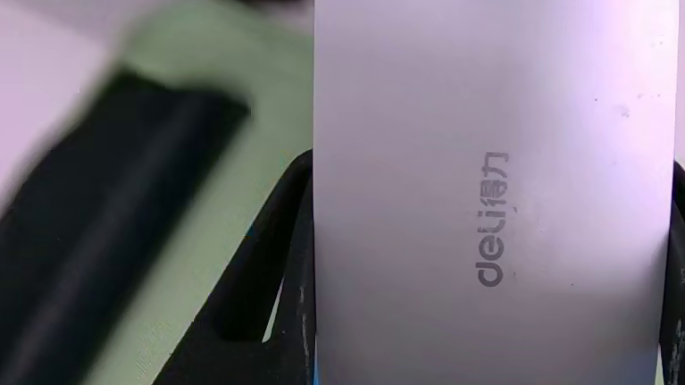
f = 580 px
**Where in the image can you see the white rounded oblong case?**
(494, 88)

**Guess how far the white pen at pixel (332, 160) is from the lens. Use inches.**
not found

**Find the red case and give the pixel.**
red case not visible

**Point to a can.**
can not visible

